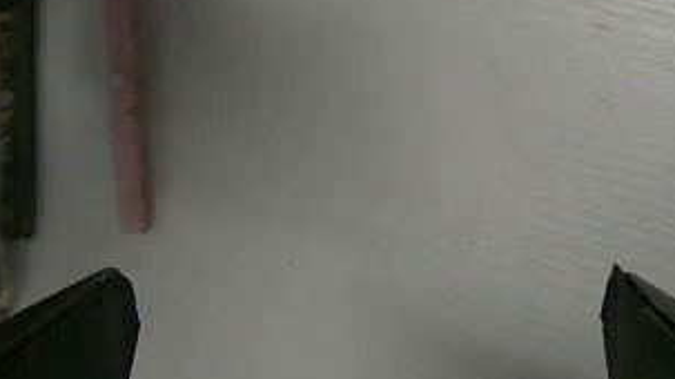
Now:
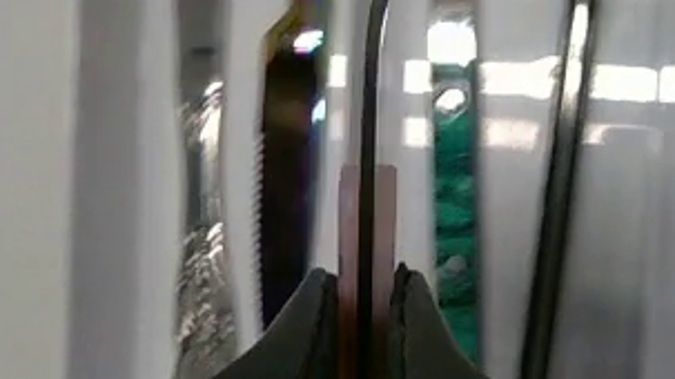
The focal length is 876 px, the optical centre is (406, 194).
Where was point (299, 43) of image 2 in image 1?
out of view
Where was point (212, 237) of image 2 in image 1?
out of view
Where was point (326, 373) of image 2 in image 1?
on the gripper
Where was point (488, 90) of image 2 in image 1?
out of view
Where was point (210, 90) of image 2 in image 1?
out of view
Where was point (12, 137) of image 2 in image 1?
out of view
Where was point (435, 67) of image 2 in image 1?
out of view
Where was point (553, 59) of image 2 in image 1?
out of view
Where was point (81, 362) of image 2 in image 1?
out of view
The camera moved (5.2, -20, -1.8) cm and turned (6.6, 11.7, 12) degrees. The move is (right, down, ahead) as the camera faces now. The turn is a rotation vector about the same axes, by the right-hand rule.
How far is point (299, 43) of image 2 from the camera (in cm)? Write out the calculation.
In image 1: out of view, so can't triangulate
Depth by eye ≈ 26.2 cm
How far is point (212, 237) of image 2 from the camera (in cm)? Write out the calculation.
In image 1: out of view, so can't triangulate
Depth by eye ≈ 27.0 cm
